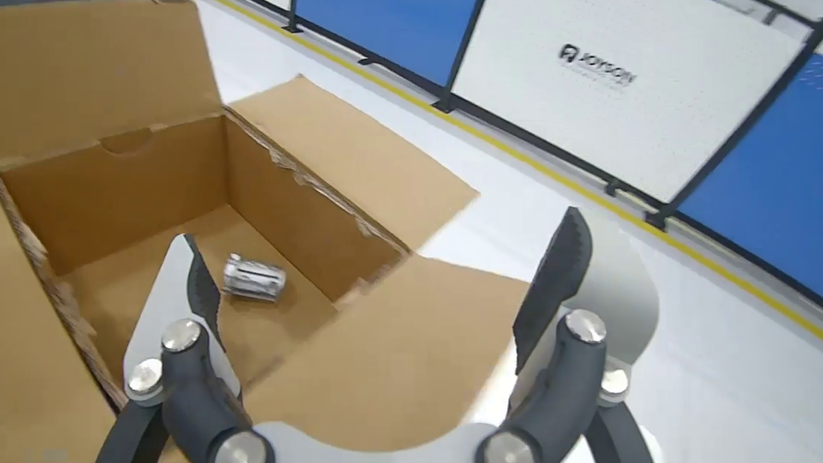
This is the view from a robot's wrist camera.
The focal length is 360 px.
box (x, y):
(111, 176)
